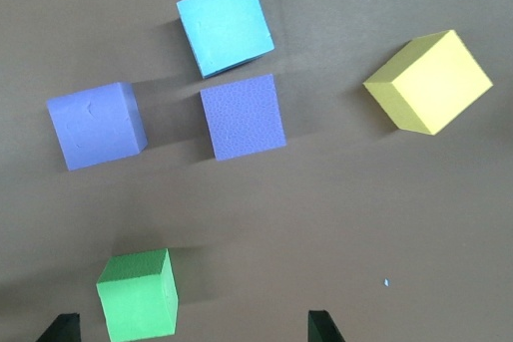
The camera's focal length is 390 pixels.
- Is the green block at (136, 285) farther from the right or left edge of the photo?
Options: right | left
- right
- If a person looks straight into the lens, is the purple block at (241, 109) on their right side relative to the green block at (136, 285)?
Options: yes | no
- no
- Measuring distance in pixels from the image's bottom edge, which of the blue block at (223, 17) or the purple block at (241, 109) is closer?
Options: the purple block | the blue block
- the purple block
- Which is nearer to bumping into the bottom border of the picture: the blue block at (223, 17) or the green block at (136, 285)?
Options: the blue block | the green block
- the green block
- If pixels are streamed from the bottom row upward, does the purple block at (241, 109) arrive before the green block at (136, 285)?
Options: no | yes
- no
